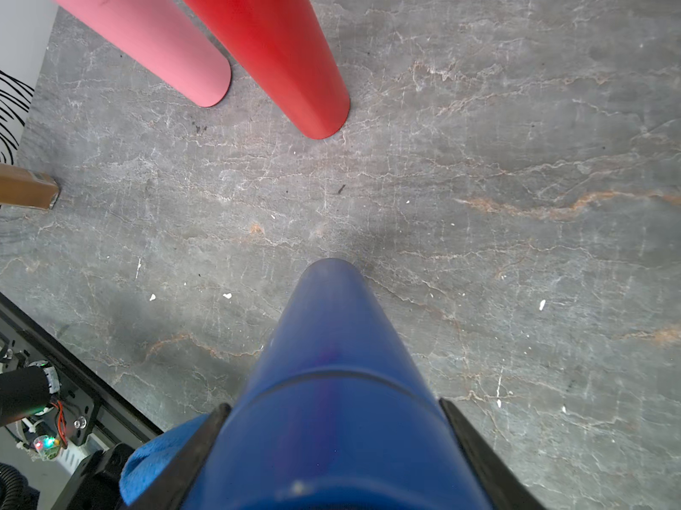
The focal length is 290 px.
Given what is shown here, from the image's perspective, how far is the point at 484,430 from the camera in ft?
0.86

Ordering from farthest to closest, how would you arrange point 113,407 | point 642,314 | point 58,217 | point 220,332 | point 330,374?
1. point 58,217
2. point 113,407
3. point 220,332
4. point 642,314
5. point 330,374

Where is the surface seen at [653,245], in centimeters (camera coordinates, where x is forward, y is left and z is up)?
(23.2, -24.9, 0.7)

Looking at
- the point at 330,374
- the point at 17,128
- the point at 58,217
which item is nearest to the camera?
the point at 330,374

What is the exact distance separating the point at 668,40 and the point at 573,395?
11.00 inches

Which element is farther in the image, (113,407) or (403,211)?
(113,407)

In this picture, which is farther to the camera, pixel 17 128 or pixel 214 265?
pixel 17 128

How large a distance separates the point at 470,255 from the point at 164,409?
1.321 ft

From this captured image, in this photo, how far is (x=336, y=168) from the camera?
1.011 feet

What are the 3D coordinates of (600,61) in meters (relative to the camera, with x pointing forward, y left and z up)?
(0.246, -0.221, 0.153)

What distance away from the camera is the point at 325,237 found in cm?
30.9

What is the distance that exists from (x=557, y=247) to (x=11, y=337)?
2.443ft

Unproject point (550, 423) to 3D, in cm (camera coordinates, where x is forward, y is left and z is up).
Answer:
(24.8, -17.9, -13.4)

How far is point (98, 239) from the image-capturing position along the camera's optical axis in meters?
0.41

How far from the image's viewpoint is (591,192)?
0.24 meters

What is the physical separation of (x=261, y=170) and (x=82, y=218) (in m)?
0.30

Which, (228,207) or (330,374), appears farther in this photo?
(228,207)

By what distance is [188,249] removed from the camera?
359 millimetres

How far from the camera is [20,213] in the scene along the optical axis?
457mm

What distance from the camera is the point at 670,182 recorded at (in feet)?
0.76

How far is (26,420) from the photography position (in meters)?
0.39

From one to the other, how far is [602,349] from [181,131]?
1.629 ft

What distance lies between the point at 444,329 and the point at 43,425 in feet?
1.80
